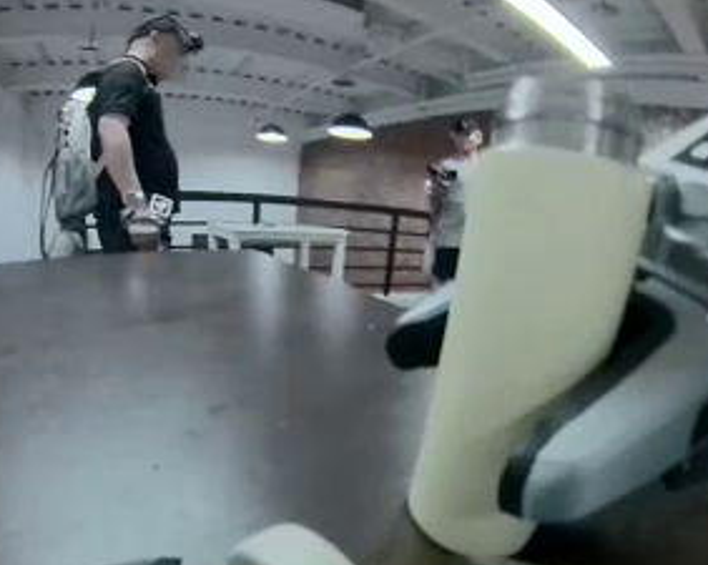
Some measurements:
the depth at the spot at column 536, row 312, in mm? 119 mm
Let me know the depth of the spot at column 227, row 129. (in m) 5.554 m
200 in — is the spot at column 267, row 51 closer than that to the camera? yep
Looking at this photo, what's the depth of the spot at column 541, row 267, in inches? 4.6 in
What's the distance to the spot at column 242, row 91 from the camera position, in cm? 519.2 cm
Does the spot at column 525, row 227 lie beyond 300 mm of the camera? nope
